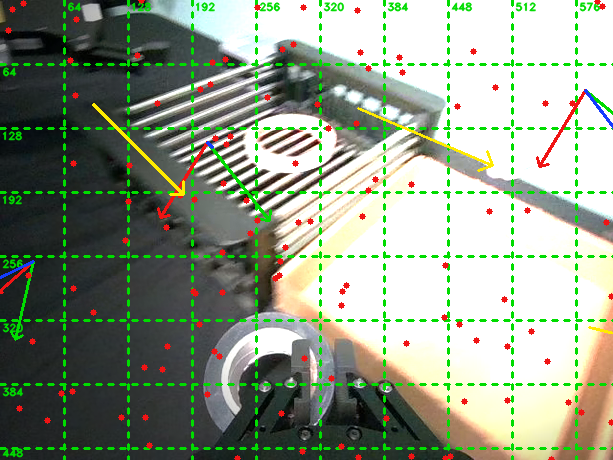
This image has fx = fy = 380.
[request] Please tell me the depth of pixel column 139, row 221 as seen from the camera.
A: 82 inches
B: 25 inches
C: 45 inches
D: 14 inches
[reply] D
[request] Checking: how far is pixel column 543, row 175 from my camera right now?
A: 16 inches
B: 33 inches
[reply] A
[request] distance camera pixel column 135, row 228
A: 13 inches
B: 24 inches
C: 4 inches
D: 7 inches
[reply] A
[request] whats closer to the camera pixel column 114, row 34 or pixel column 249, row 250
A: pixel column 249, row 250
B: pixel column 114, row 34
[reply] A
